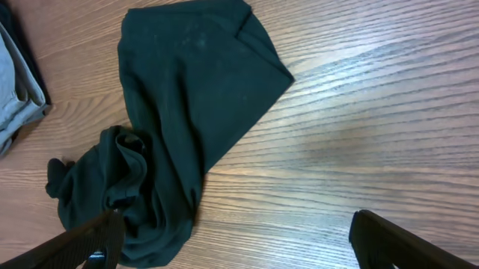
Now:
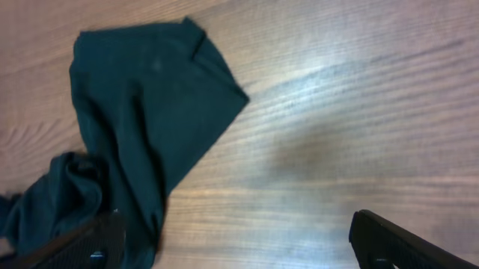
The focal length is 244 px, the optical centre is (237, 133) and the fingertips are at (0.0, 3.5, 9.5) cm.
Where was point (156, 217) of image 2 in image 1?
[194, 192]
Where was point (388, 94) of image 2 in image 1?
[453, 76]
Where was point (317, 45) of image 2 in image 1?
[374, 20]
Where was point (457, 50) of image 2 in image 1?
out of view
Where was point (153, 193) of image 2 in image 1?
[192, 169]
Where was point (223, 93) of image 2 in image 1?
[267, 72]
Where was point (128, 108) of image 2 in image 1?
[171, 86]
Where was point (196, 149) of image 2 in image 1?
[236, 128]
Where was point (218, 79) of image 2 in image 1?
[263, 57]
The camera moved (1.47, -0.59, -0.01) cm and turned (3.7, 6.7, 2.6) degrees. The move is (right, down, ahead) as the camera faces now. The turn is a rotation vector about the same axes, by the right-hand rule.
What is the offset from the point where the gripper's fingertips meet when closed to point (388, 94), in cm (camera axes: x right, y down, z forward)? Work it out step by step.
Match in image 1: (453, 76)
Lens distortion: small, but the shift is too small to rely on once the turn is undone
Depth by eye ≈ 23.8 cm
Right of the camera ≈ 15.0 cm
Down from the camera ≈ -3.9 cm
Offset = (right, down, depth) - fingertips = (15.0, -3.9, 23.8) - (0.0, 3.5, 9.5) = (15.0, -7.4, 14.3) cm
Is that point where the fingertips would close? no
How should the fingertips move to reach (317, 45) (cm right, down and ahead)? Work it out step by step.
Match in image 1: (374, 20)
Lens distortion: small, but the shift is too small to rely on once the turn is undone
Depth by eye ≈ 25.4 cm
Right of the camera ≈ 8.5 cm
Down from the camera ≈ -9.3 cm
Offset = (right, down, depth) - fingertips = (8.5, -9.3, 25.4) - (0.0, 3.5, 9.5) = (8.5, -12.8, 15.9) cm
Is that point where the fingertips would close? no
